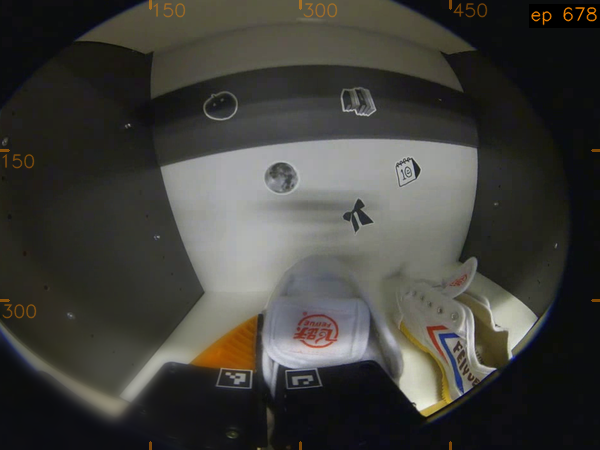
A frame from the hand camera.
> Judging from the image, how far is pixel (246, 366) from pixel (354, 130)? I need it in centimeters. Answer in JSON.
{"answer_cm": 19}
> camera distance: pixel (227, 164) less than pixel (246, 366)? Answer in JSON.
{"answer": false}
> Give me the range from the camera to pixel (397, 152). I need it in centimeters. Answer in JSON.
{"answer_cm": 16}
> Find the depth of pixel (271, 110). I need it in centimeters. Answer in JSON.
{"answer_cm": 14}
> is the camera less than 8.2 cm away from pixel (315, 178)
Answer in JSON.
{"answer": false}
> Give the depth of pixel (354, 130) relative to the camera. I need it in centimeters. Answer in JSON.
{"answer_cm": 15}
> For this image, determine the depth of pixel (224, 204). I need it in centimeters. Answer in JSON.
{"answer_cm": 17}
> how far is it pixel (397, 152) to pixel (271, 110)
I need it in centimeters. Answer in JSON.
{"answer_cm": 11}
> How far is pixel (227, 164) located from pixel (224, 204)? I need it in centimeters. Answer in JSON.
{"answer_cm": 4}
